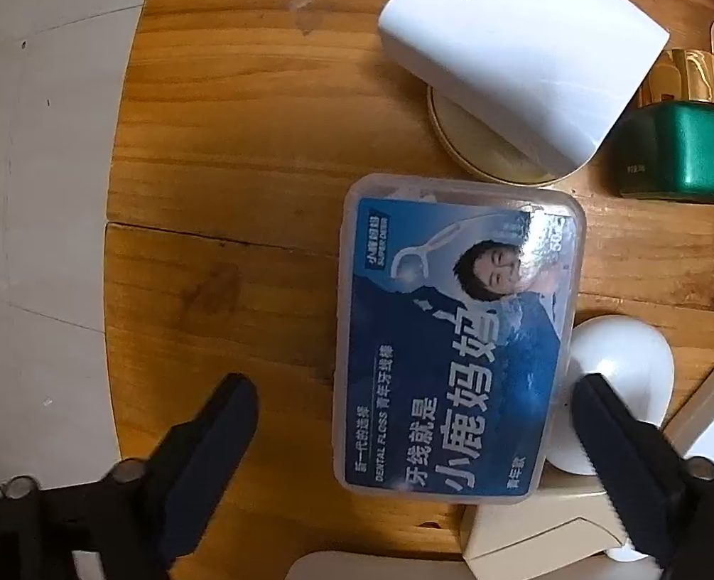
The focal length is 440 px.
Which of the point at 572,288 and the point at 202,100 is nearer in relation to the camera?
the point at 572,288

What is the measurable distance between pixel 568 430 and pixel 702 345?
0.215 feet

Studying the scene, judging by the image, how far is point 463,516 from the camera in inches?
5.51

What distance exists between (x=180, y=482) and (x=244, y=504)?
99 mm

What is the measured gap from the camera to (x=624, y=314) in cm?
12.4

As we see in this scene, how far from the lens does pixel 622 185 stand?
4.30 inches

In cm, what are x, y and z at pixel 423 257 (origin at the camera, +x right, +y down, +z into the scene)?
(1.5, -0.7, 9.7)

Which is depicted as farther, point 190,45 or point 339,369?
point 190,45

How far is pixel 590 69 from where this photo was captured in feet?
0.235

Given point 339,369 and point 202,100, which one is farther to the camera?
point 202,100

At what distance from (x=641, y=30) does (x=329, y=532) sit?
19.3 cm

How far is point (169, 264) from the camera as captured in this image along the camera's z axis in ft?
0.471

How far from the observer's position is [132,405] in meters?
0.159

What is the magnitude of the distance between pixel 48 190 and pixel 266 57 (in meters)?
1.076

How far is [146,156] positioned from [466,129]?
0.356ft

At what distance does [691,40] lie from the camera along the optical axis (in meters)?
0.100

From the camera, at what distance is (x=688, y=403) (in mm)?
123

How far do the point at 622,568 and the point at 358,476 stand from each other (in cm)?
12.4

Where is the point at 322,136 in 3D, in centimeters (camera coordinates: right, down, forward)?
(-1.1, -4.7, 12.7)

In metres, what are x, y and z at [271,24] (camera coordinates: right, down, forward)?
(-0.031, -0.086, 0.122)

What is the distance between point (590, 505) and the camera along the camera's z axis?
0.377 ft

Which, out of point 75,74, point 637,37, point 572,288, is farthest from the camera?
point 75,74

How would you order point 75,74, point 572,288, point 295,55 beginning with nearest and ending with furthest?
point 572,288 → point 295,55 → point 75,74
